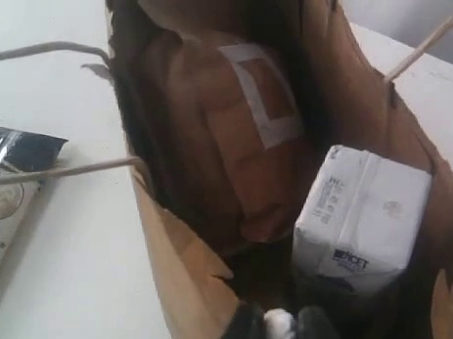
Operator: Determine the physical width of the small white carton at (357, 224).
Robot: 4.3 centimeters.
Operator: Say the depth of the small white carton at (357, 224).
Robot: 18.2 centimeters.
